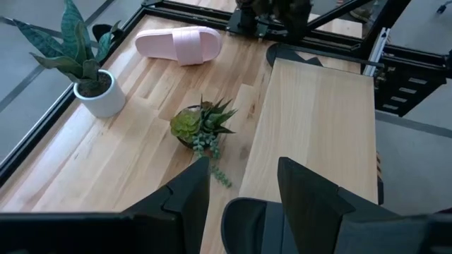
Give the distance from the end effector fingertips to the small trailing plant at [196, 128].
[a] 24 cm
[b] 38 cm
b
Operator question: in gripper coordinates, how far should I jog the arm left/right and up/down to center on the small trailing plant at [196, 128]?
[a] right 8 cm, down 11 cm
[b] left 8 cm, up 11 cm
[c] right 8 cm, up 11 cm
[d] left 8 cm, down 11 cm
d
